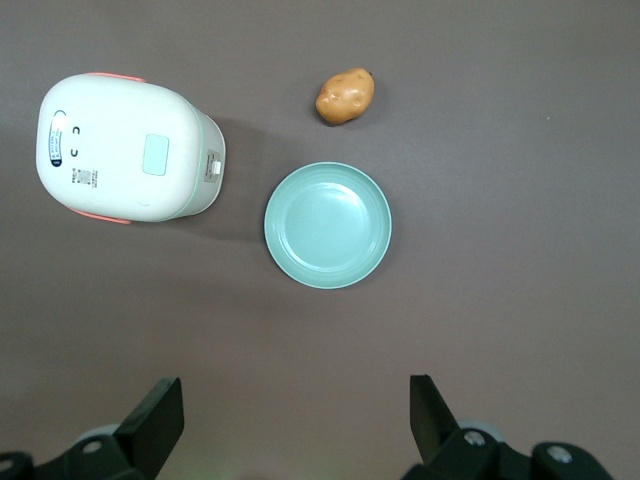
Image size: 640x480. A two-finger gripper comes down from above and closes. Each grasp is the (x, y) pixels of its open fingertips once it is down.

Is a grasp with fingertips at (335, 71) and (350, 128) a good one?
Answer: Yes

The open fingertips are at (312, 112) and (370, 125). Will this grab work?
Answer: No

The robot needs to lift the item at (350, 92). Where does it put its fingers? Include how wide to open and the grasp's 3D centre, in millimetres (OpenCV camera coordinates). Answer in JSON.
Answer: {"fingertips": [[335, 71], [355, 125]], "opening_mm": 85, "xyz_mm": [32, -214, 578]}

